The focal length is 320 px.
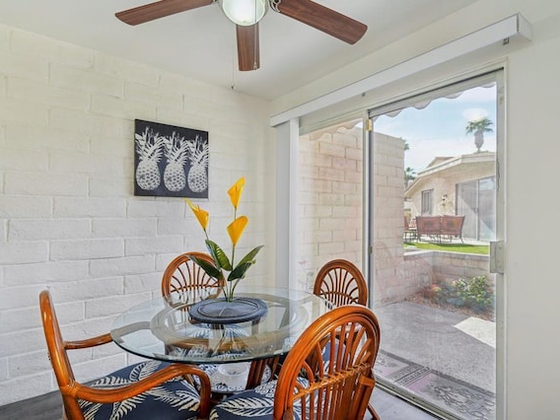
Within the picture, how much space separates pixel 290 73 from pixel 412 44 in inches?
39.2

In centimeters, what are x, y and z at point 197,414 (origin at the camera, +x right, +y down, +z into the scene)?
(-32, 80, 128)

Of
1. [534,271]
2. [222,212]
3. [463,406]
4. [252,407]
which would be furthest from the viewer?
[222,212]

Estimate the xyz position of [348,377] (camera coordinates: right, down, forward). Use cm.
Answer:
(22, 53, 102)

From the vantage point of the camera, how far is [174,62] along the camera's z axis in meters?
2.56

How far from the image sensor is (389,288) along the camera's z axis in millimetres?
2334

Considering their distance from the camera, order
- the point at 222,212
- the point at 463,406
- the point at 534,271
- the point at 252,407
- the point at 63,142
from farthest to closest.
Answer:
1. the point at 222,212
2. the point at 63,142
3. the point at 463,406
4. the point at 534,271
5. the point at 252,407

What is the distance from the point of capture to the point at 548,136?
150 cm

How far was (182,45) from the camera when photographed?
2289 mm

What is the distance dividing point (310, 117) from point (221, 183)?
1.02 metres

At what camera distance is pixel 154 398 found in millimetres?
1317

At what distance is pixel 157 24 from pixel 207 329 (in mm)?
1835

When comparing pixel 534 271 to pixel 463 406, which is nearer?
pixel 534 271

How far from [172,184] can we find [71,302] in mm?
1103

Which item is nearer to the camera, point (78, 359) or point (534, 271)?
point (534, 271)

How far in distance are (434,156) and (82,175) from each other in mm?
2436

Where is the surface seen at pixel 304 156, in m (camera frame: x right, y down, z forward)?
(0.23, -0.52, 3.11)

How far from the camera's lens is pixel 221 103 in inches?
120

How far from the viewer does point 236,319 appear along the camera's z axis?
1500mm

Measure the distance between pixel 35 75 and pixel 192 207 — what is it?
5.55ft

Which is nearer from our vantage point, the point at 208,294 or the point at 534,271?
the point at 534,271

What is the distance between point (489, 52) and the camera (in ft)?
5.54

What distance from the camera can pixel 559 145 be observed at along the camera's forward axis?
146 centimetres
